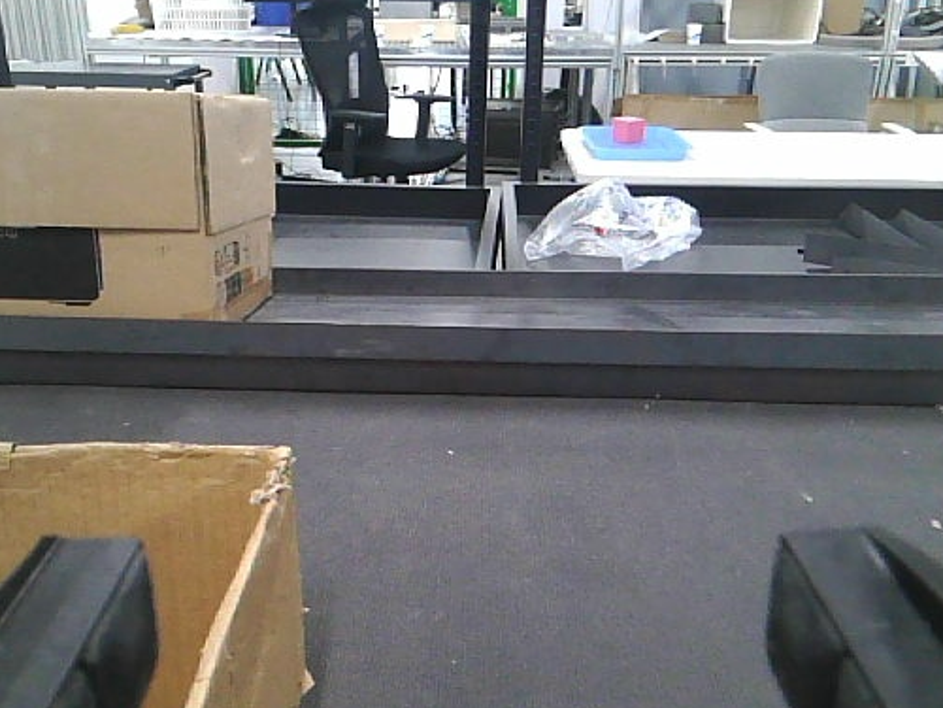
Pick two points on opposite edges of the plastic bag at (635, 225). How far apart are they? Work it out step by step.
Physical span ≈ 26.2 cm
Endpoints: (548, 217), (700, 232)
Span in pixels = √((700 − 548)² + (232 − 217)²) = 153 px
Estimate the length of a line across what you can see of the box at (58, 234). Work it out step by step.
Physical span ≈ 22.0 cm
Endpoints: (57, 314), (61, 91)
Span in pixels = √((61 − 57)² + (314 − 91)²) = 223 px
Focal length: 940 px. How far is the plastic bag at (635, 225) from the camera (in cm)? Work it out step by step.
Depth = focal length × physical span / span in pixels = 940 × 26.2 / 153 = 161.0 cm
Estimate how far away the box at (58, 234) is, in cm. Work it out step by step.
Depth = focal length × physical span / span in pixels = 940 × 22.0 / 223 = 92.7 cm
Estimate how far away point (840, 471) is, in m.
0.82
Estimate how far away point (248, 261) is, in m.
1.04
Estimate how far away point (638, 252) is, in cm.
147.7
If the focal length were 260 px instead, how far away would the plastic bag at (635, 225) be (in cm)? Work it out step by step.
Depth = focal length × physical span / span in pixels = 260 × 26.2 / 153 = 44.5 cm
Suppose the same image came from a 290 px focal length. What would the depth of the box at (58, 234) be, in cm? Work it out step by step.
Depth = focal length × physical span / span in pixels = 290 × 22.0 / 223 = 28.6 cm
